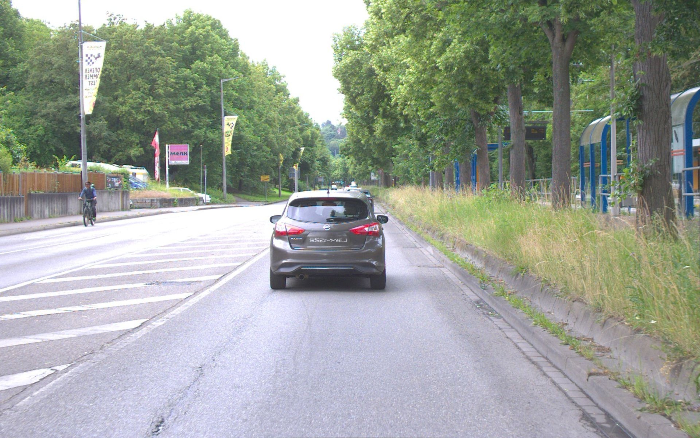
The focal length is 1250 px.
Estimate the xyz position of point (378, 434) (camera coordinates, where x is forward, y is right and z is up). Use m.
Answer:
(7.77, 0.19, -1.36)

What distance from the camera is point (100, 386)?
929 cm

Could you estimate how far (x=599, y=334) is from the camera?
11.7m

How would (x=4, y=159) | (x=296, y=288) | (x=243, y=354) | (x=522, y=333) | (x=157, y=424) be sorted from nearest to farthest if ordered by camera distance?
1. (x=157, y=424)
2. (x=243, y=354)
3. (x=522, y=333)
4. (x=296, y=288)
5. (x=4, y=159)

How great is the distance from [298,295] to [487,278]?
10.6ft

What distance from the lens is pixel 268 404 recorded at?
869cm

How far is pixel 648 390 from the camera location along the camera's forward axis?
8342 mm

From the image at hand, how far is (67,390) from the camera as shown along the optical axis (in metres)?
8.99

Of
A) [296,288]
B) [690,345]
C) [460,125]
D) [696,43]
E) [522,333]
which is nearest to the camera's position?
[690,345]

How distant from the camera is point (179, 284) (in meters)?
19.7

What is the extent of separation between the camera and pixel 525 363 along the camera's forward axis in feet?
36.7

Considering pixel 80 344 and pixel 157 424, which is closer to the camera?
pixel 157 424

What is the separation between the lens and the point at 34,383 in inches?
368

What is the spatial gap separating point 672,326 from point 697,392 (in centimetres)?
120

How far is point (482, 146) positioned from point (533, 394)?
33.8 m

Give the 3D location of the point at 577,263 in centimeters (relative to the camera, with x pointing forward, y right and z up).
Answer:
(1383, 255, -54)

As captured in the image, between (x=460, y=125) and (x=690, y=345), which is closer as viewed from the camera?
(x=690, y=345)

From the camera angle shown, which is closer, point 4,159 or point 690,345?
point 690,345

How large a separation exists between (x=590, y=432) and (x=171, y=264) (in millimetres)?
17377

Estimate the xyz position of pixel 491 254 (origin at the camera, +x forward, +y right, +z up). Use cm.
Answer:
(2261, 261, -72)

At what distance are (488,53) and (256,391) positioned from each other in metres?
23.4

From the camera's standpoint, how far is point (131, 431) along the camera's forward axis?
764 cm

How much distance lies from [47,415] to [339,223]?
1004 centimetres
